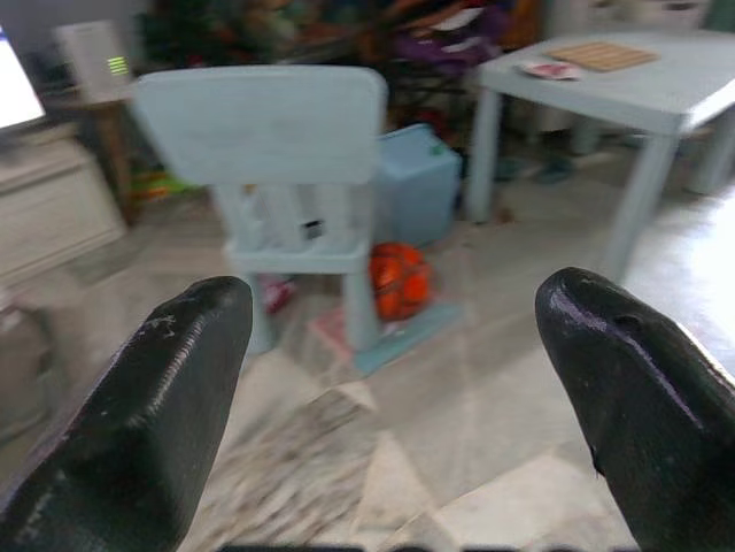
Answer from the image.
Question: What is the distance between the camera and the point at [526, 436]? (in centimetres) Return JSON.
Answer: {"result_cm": 88.4}

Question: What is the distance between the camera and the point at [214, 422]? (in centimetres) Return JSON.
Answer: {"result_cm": 7.8}

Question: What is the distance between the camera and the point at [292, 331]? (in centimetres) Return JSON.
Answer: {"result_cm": 109.9}

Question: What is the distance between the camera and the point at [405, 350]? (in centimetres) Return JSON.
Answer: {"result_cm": 104.2}

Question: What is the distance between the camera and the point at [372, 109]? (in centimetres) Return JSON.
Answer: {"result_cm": 65.4}

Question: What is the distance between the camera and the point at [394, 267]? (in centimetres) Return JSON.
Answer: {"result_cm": 101.3}

